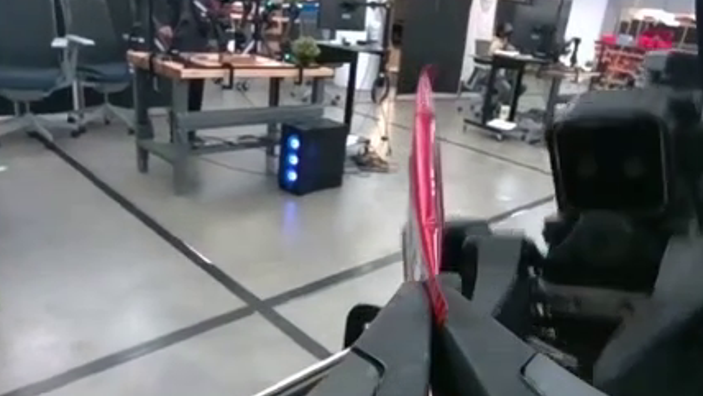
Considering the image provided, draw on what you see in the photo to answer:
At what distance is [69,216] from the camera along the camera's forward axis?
3.161 meters

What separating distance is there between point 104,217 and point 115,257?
0.509 metres

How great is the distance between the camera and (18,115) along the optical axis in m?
4.516

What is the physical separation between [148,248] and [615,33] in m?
4.830

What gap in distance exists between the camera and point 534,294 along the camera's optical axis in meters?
0.223

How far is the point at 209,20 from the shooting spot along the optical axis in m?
3.680

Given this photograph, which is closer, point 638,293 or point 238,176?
point 638,293

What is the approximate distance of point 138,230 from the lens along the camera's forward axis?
3093mm

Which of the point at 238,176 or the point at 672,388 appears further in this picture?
the point at 238,176

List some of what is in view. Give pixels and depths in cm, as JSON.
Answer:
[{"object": "red sachet", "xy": [427, 212], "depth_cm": 10.9}]

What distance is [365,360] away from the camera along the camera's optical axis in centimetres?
7.0

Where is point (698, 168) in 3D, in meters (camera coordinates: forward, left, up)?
(0.202, -0.138, 0.012)

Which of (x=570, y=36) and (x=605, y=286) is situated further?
(x=570, y=36)

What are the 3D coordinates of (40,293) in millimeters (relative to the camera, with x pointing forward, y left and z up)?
(2404, 1366, -422)

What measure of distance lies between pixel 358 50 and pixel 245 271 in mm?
2424

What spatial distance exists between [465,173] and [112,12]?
3.319 m

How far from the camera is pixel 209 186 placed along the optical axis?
388.5 centimetres

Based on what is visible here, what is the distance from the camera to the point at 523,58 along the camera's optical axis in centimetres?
549.8
